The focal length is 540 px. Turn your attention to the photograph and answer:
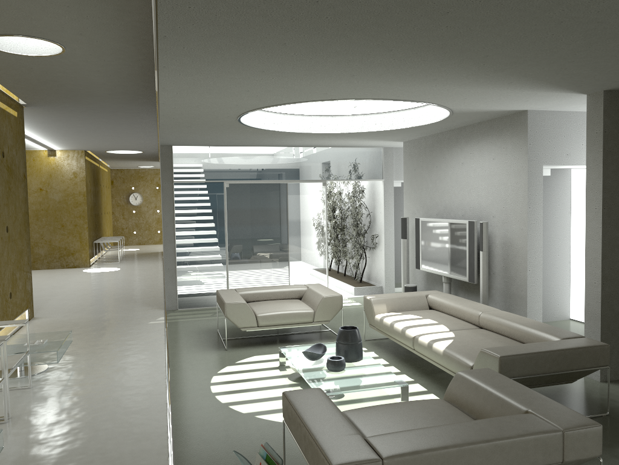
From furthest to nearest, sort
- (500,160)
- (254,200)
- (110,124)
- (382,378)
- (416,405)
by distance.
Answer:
(110,124), (254,200), (500,160), (382,378), (416,405)

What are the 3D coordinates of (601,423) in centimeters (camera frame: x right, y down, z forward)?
(225, 147, 412)

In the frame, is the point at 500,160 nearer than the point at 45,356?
No

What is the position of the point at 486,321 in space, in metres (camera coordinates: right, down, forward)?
(1.77, 0.89, 5.38)

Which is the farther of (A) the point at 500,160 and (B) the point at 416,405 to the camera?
(A) the point at 500,160

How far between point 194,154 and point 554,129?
5440 millimetres

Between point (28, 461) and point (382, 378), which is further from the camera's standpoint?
point (382, 378)

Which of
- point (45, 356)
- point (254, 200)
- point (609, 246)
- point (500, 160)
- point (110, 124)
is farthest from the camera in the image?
point (110, 124)

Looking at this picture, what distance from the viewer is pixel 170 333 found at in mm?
7238

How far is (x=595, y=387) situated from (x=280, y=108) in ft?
15.7

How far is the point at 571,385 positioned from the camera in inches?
195

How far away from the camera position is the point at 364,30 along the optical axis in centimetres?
302

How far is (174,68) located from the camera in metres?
3.79

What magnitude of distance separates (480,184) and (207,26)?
4779 millimetres

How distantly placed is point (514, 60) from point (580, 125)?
284cm

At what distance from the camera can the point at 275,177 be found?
9.21m

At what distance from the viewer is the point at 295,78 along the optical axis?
4.16 meters

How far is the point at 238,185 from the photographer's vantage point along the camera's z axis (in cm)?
901

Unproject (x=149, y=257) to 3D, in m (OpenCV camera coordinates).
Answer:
(-5.33, 0.82, 17.88)

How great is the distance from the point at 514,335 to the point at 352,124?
374 centimetres

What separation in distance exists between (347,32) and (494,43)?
3.19 feet

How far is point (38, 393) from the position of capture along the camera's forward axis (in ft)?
16.5

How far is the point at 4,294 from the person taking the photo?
7000 millimetres
